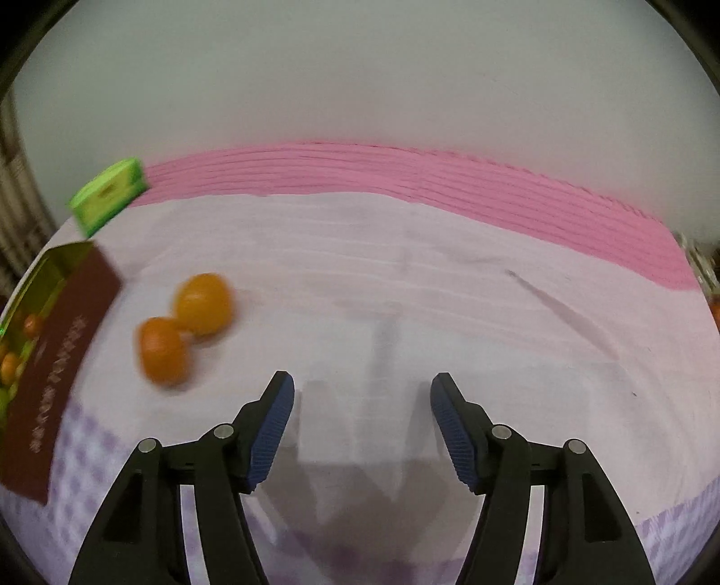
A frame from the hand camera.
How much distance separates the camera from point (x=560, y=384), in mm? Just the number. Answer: 124
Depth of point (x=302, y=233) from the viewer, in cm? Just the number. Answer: 20.6
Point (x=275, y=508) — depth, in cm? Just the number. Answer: 9.4
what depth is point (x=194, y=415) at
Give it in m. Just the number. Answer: 0.119
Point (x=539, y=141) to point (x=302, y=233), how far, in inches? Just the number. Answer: 12.7
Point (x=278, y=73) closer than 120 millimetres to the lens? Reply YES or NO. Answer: NO
